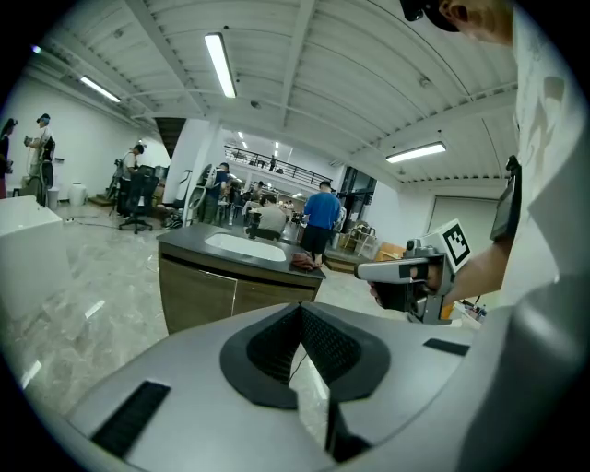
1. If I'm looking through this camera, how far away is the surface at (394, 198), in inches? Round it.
Approximately 153 in.
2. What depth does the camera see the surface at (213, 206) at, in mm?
2345 mm.
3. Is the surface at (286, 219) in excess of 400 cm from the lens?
Nope
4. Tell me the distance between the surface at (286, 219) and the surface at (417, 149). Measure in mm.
Roughly 2405 mm.
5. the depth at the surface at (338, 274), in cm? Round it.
It's about 295 cm away.
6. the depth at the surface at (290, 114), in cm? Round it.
Maybe 228 cm.
